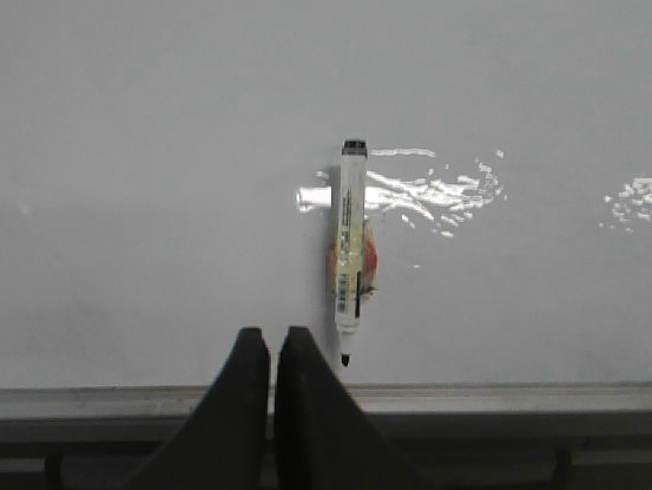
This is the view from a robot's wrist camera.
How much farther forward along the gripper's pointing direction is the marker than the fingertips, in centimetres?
21.4 cm
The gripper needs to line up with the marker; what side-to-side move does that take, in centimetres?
4.7 cm to the right
